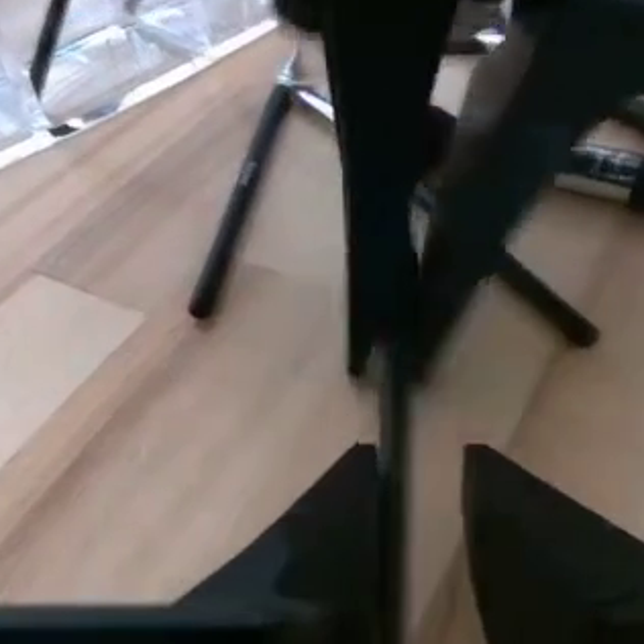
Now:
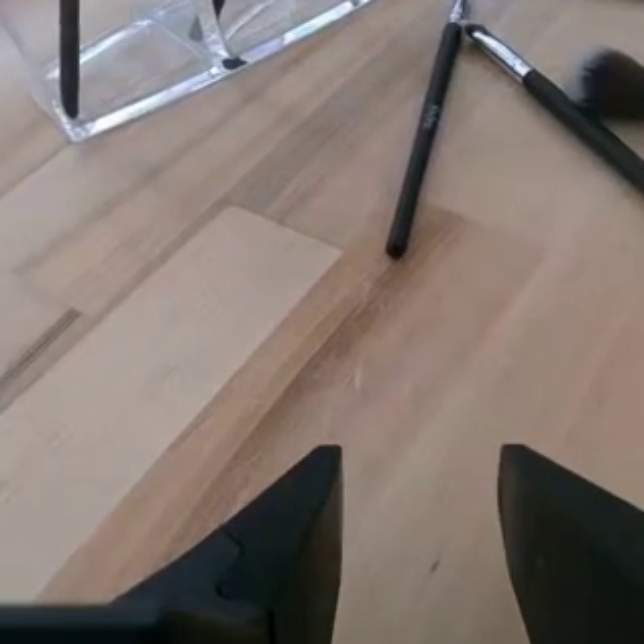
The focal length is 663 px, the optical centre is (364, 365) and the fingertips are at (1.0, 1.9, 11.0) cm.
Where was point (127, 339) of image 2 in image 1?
out of view
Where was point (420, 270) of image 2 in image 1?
[225, 329]
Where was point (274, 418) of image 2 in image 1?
[48, 501]
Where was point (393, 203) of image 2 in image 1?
[201, 263]
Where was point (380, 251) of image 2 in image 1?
[184, 313]
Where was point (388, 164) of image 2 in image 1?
[205, 223]
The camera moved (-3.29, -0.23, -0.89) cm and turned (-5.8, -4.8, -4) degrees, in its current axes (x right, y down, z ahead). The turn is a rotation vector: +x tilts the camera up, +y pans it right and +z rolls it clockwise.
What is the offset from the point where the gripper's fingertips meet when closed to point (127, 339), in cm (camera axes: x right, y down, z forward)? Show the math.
Match in image 1: out of view, so can't triangulate
Estimated depth ≈ 16.7 cm
Right of the camera = (x − centre x) × depth ÷ focal length = (127 − 364) × 16.7 ÷ 663 = -6.0 cm
Down from the camera = (y − centre y) × depth ÷ focal length = (339 − 365) × 16.7 ÷ 663 = -0.7 cm
From the fingertips = (right, down, depth) − fingertips = (-6.0, -0.7, 16.7) − (1.0, 1.9, 11.0) = (-7.0, -2.6, 5.7) cm
Would closing now pinch that exact spot? no
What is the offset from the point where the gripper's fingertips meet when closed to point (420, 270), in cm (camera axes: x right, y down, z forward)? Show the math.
Match in image 1: (225, 329)
Lens distortion: small
With the camera's turn undone = (225, 329) rotated by (5.8, 4.8, 4) degrees = (286, 254)
Parallax in x = 286 − 420 = -134 px
Pixels from centre = 286 − 364 = -78 px
Depth = (focal length × move right − pixels from centre × move ahead) ÷ parallax = (663 × (-3.29) − (-78) × (-0.89)) ÷ (-134) = (-2181.27 − 69.42) ÷ (-134) = -2250.69 ÷ (-134) = 16.8 cm
Right of the camera = (x − centre x) × depth ÷ focal length = (420 − 364) × 16.8 ÷ 663 = 1.4 cm
Down from the camera = (y − centre y) × depth ÷ focal length = (270 − 365) × 16.8 ÷ 663 = -2.4 cm
From the fingertips = (right, down, depth) − fingertips = (1.4, -2.4, 16.8) − (1.0, 1.9, 11.0) = (0.4, -4.3, 5.8) cm
Would closing now pinch that exact spot? no
